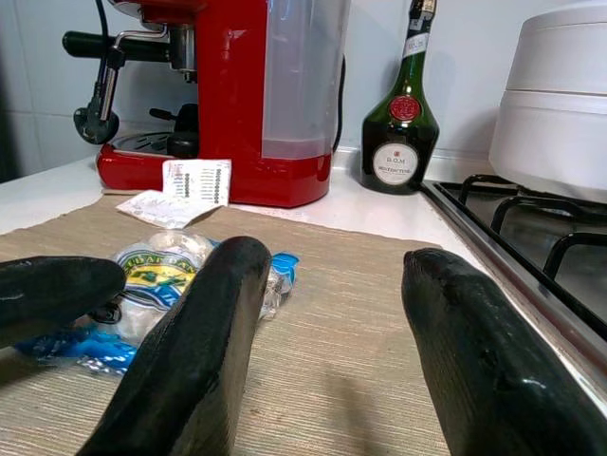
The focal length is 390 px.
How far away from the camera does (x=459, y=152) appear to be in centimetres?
60.3

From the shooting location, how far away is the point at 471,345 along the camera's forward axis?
65 mm

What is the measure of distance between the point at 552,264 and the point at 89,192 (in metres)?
0.429

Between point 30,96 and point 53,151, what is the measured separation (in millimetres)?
89

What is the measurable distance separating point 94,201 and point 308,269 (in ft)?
0.786

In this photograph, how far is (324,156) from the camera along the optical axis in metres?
0.448

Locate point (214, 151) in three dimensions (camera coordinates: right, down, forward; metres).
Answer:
(-0.092, -0.074, 0.399)

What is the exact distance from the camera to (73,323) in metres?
0.169

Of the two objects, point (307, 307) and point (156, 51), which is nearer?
point (307, 307)

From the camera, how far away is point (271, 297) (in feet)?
0.667

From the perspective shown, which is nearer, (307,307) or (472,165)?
(307,307)

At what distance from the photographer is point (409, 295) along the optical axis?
10.3 cm

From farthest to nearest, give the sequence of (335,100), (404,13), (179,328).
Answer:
1. (404,13)
2. (335,100)
3. (179,328)

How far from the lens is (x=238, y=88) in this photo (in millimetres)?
378

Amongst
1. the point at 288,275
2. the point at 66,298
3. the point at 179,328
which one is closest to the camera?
the point at 179,328

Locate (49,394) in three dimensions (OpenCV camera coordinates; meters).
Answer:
(-0.098, 0.067, 0.148)

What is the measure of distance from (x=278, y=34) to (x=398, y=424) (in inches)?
13.30

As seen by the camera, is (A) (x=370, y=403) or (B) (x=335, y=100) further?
(B) (x=335, y=100)

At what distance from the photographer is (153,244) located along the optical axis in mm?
216

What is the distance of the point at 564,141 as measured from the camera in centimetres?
37.4

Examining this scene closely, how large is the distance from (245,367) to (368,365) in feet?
0.379

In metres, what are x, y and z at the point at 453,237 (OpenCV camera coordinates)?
(0.150, 0.014, 0.383)

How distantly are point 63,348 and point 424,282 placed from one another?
156mm
